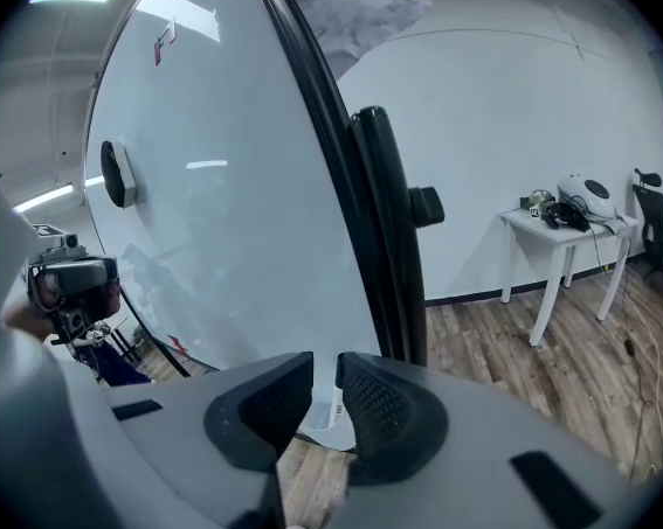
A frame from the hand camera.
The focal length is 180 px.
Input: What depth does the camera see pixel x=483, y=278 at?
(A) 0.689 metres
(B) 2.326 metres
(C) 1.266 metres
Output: (C) 1.266 metres
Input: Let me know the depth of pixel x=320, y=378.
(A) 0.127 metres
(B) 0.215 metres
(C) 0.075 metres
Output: (B) 0.215 metres
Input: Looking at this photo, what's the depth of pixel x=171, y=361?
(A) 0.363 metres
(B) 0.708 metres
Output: (B) 0.708 metres
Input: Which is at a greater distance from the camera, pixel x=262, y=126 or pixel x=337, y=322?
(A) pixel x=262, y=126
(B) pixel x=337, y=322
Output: (B) pixel x=337, y=322
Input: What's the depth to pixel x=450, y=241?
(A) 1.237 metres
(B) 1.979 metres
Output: (A) 1.237 metres
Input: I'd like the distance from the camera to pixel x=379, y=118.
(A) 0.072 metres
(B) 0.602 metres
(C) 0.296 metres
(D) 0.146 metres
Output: (A) 0.072 metres
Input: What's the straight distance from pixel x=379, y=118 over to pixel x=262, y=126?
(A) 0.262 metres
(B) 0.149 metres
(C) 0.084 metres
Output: (C) 0.084 metres
